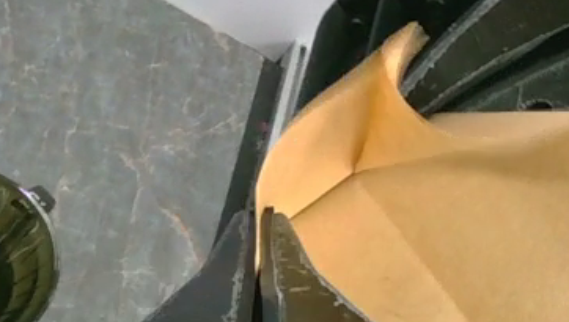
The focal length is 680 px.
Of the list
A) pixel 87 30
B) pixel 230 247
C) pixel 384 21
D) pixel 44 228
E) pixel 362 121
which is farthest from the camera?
pixel 87 30

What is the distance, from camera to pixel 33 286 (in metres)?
0.356

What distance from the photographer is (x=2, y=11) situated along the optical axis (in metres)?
0.682

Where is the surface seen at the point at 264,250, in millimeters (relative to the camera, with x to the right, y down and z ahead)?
(-4, 15, 117)

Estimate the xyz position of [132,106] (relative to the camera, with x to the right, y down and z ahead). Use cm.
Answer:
(-16.0, -5.8, 71.0)

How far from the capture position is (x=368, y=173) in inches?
6.95

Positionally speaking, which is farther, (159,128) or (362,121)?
(159,128)

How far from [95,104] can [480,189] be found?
1.886 ft

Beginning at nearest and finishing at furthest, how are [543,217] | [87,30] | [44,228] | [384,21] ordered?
[543,217] < [384,21] < [44,228] < [87,30]

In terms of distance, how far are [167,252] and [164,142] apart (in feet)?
0.416

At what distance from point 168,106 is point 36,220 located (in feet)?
1.238

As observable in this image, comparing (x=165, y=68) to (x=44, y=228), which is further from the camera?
(x=165, y=68)

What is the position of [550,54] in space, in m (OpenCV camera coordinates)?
(0.070, -0.028, 0.181)

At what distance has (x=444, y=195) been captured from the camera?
0.170 metres

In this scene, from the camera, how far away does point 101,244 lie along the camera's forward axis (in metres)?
0.610

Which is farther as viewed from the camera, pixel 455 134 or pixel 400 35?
pixel 400 35

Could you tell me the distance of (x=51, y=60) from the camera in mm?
683

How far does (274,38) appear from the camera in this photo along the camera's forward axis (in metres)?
0.897

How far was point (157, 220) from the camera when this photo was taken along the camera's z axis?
654mm

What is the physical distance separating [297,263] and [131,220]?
1.804ft

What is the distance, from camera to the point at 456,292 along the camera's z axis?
168 millimetres

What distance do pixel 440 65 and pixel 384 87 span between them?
1.6 cm

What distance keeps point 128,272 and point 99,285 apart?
0.030 meters
